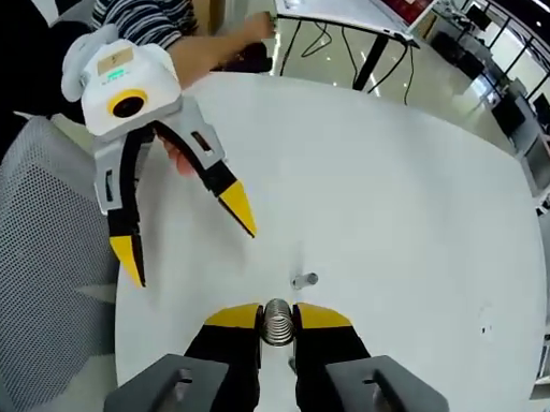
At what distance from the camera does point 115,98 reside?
0.323 ft

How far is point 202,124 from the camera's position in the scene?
0.569 feet

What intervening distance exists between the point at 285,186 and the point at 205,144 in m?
0.137

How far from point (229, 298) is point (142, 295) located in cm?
10.3

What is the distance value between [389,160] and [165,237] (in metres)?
0.350

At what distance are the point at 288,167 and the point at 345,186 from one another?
8.3 centimetres

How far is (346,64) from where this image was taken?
5.813 feet

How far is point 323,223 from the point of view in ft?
0.915

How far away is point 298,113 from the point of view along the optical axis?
0.350 m

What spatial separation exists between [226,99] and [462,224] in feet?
1.571

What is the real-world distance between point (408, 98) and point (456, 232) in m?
2.002

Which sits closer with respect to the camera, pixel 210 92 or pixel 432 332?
pixel 432 332

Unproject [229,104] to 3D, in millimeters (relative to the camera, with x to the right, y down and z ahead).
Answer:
(-73, -165, 340)

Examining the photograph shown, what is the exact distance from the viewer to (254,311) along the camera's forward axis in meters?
0.101

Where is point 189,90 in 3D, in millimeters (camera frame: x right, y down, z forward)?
(-150, -204, 345)

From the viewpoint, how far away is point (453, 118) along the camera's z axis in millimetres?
1791

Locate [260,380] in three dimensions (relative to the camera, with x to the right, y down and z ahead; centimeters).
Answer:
(-1.5, 19.0, 19.4)

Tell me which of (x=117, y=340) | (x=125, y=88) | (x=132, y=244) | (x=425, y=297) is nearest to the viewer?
(x=125, y=88)

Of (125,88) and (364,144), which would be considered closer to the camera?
(125,88)

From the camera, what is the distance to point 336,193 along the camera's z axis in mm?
298

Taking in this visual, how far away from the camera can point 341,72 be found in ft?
5.577

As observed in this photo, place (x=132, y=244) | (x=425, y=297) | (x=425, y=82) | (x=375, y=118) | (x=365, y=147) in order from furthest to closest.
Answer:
(x=425, y=82)
(x=375, y=118)
(x=365, y=147)
(x=425, y=297)
(x=132, y=244)

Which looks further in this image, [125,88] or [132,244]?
[132,244]
